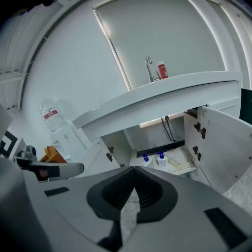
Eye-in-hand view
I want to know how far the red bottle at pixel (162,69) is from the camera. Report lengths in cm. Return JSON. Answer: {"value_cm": 50.2}
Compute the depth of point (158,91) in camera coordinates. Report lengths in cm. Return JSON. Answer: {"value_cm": 23.1}
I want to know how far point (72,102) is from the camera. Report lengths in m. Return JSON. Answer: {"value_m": 0.881}
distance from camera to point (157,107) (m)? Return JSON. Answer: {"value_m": 0.275}
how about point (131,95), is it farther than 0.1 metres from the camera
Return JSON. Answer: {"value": true}
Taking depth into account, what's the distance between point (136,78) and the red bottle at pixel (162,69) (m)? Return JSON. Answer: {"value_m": 0.329}
